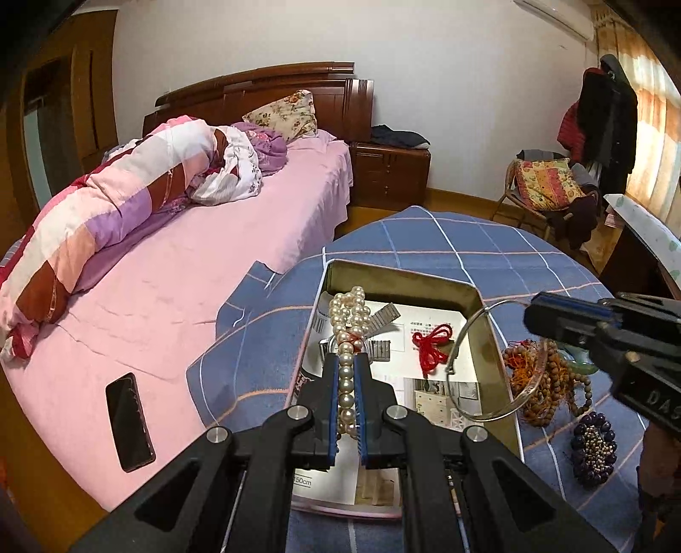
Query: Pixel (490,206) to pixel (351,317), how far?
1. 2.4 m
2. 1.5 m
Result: 1.
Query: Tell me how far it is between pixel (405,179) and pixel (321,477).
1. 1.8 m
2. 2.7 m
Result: 1.
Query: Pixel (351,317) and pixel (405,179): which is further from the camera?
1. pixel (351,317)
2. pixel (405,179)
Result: 2.
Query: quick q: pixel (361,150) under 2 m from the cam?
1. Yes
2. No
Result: 1.
